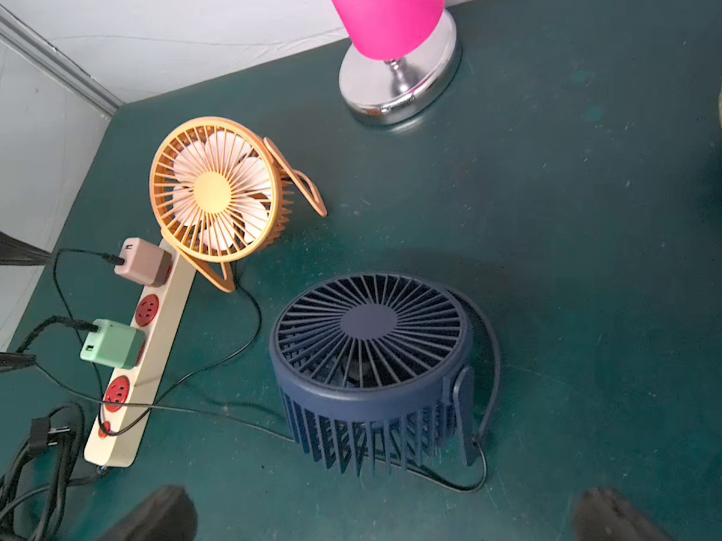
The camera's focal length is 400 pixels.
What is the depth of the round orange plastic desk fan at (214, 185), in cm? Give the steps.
Physical size ≈ 13.9 cm
Opposite edges: (167, 137), (270, 242)
Size in pixels = √((270 − 167)² + (242 − 137)²) = 147 px
Distance from the camera = focal length × physical size ÷ size in pixels = 400 × 13.9 ÷ 147 = 37.8 cm
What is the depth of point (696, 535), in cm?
23.2
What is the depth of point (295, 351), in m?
0.249
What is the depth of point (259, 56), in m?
0.653
